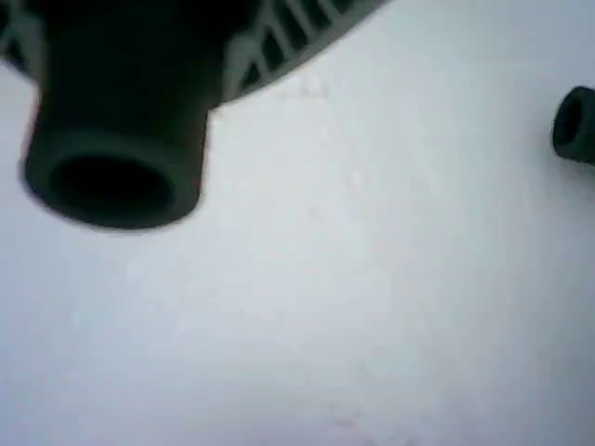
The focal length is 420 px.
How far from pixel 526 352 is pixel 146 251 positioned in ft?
0.711

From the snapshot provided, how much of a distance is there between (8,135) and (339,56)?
6.44 inches

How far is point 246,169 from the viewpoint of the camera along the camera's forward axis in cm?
20.5

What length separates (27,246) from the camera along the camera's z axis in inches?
8.96

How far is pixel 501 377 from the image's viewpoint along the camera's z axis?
240 mm

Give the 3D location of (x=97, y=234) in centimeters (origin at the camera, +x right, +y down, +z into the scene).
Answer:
(-11.1, 0.6, 22.2)

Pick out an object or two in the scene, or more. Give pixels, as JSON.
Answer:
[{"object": "black sleeve", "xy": [116, 150]}]

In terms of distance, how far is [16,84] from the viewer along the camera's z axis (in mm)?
195

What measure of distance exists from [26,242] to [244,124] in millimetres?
137

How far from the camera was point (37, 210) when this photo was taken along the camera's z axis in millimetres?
219

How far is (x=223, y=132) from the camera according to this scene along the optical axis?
19.9cm

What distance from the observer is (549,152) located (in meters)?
0.197

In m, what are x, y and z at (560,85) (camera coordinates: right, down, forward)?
(0.111, -0.061, 0.185)

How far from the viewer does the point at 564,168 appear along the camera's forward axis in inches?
7.84
